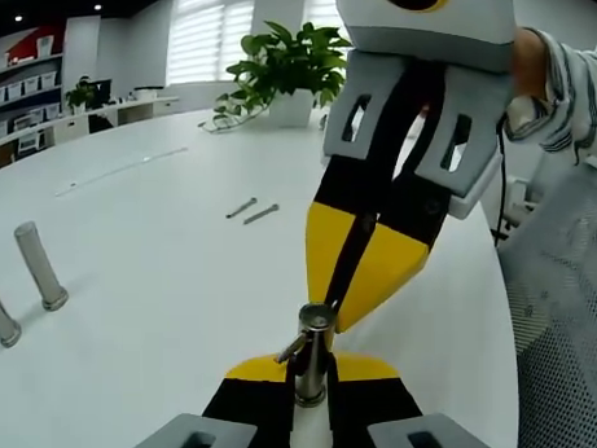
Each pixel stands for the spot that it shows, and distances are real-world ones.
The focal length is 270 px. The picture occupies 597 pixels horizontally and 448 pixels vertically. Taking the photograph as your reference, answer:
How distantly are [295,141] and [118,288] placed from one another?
1.783 feet

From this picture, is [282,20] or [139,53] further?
[139,53]

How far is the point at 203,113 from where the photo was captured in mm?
1054

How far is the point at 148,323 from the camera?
14.8 centimetres

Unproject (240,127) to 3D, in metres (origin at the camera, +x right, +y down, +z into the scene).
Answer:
(-0.174, -0.288, 0.768)

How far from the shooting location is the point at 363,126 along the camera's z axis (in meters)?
0.108

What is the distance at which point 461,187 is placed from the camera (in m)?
0.084

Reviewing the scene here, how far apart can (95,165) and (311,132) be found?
58.4 centimetres

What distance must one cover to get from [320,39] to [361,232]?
0.825 meters

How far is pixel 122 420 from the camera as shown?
0.289 ft

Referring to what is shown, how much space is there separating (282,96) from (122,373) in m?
0.768

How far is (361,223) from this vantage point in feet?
0.336

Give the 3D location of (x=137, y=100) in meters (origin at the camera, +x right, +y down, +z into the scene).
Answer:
(-2.114, -1.636, 2.881)

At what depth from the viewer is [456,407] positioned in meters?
0.109

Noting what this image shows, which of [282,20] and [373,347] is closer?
[373,347]

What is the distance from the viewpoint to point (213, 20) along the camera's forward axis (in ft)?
8.697

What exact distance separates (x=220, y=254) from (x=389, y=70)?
0.600 ft

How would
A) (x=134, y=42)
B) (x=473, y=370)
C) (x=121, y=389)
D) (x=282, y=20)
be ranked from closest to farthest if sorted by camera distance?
(x=121, y=389) < (x=473, y=370) < (x=282, y=20) < (x=134, y=42)

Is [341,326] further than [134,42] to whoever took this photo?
No

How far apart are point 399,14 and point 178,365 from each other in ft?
0.645

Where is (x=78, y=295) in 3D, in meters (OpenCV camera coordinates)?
(-0.169, 0.053, 0.153)

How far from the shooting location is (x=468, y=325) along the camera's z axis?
0.542 ft

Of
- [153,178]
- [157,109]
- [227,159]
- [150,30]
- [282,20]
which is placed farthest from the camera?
[150,30]
